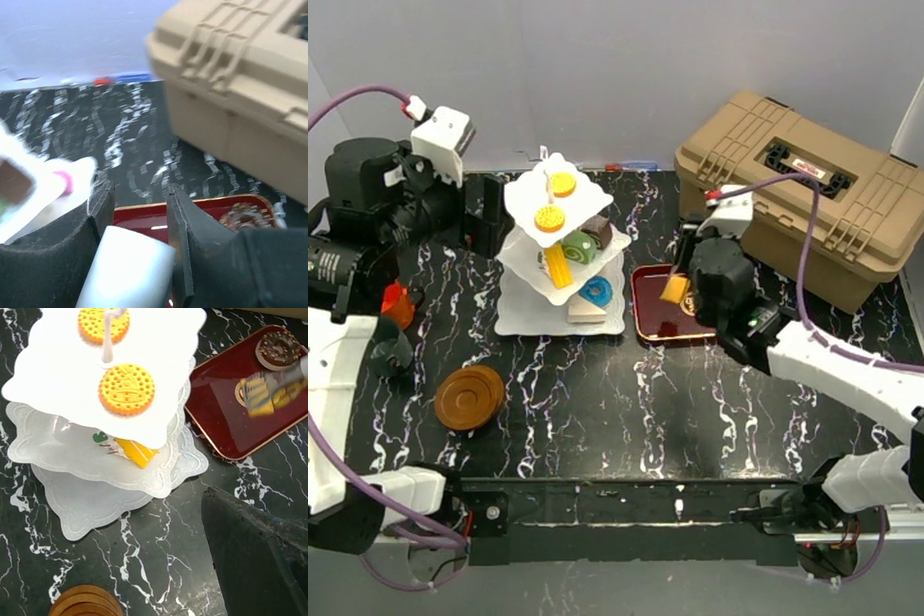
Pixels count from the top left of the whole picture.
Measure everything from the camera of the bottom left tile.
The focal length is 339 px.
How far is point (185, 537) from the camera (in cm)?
51.1
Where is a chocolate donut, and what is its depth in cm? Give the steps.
Location: (277, 349)
Endpoints: (264, 366), (292, 334)
Apparent span = sqrt((292 - 264)^2 + (366 - 334)^2) = 43 px
Physical span: about 7.1 cm
Distance = focal length * physical span / apparent span = 339 * 7.1 / 43 = 56.0 cm
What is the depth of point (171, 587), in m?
0.492
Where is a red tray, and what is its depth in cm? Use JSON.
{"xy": [229, 426], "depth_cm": 55.5}
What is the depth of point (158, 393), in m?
0.297
